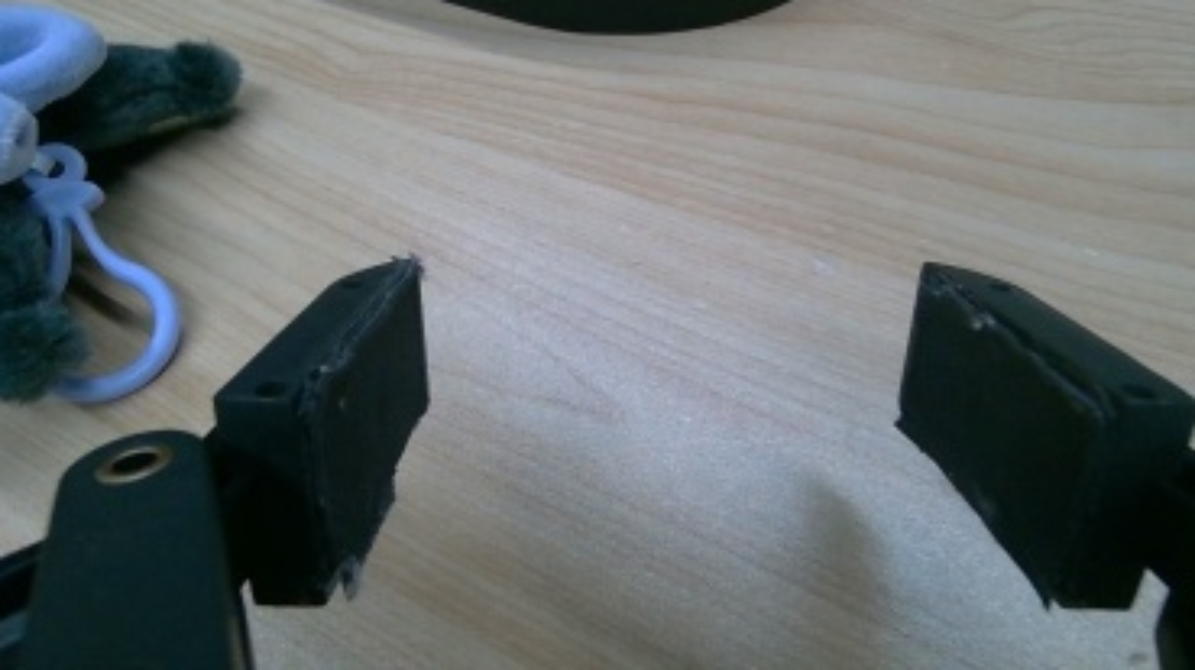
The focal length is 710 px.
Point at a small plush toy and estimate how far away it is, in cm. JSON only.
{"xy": [34, 95], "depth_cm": 13.0}
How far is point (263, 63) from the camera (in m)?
0.19
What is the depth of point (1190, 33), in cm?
18.4
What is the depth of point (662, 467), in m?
0.12
